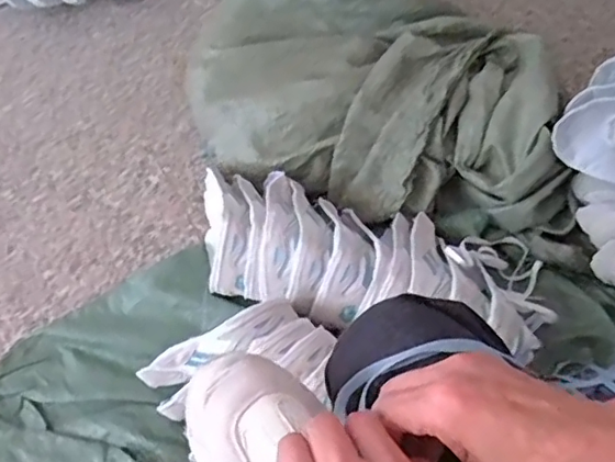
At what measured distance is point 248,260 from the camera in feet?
2.743

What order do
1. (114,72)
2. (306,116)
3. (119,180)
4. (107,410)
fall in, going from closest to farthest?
(107,410), (306,116), (119,180), (114,72)

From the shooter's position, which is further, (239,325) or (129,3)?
(129,3)

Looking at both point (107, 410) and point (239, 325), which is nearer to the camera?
point (239, 325)

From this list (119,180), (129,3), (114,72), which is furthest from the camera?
(129,3)

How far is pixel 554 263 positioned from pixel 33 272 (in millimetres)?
808

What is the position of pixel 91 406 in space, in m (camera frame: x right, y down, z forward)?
(-0.294, 0.240, 0.863)

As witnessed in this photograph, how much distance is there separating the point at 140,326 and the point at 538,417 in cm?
71.2

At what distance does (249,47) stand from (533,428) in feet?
2.905

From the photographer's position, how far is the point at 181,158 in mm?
1115

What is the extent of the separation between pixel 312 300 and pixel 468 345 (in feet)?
1.478

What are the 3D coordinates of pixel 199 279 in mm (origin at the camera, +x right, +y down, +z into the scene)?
(-162, 72, 939)

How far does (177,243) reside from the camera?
3.327ft

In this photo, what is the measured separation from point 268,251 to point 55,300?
374mm

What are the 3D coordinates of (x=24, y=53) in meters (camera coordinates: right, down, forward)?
(-0.579, -0.365, 1.282)

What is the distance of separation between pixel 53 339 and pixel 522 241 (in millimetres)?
707

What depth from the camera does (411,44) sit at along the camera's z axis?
93.6 cm

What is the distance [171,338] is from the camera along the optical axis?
0.897 metres

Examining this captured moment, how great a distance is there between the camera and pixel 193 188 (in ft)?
3.512

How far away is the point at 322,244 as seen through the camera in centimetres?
82.8

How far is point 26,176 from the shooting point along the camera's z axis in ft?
3.665

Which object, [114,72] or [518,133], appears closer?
[518,133]

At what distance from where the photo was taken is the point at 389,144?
0.921 m
